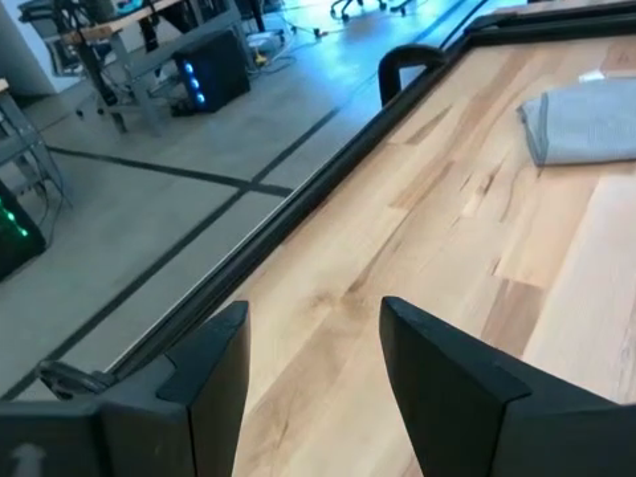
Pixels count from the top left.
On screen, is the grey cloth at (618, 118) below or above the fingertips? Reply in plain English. The grey cloth at (618, 118) appears above the fingertips in the photo.
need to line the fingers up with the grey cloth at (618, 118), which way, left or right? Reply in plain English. Horizontally, the grey cloth at (618, 118) is offset from the gripper to the right.
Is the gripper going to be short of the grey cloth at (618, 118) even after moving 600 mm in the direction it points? no
